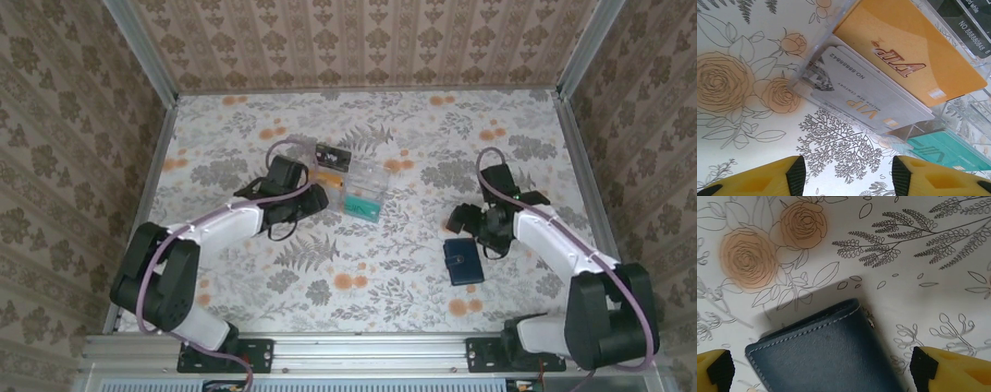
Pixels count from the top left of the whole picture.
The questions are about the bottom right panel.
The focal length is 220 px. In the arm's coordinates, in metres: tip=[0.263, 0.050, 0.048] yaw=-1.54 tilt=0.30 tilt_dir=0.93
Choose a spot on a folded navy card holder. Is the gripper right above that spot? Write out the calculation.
Folded navy card holder: at (829, 358)
Where the gripper would land: (830, 333)
Gap right in the picture ≈ -0.001 m
Gap up in the picture ≈ -0.016 m
Picture right, in the arm's axes = (cos(yaw), sin(yaw)) = (cos(-1.54), sin(-1.54)) = (0.031, -1.000)
Picture up, in the arm's axes = (-sin(yaw), cos(yaw)) = (1.000, 0.031)
Move = gap right * picture right + gap up * picture up = -0.001 * (0.031, -1.000) + (-0.016) * (1.000, 0.031) = (-0.016, 0.001) m
Goal = tip + move = (0.263, 0.050) + (-0.016, 0.001) = (0.247, 0.051) m
Length of the move = sqrt((-0.016)^2 + 0.001^2) = 0.016 m
Lined up (within 0.02 m)? 0.016 < 0.02, so yes
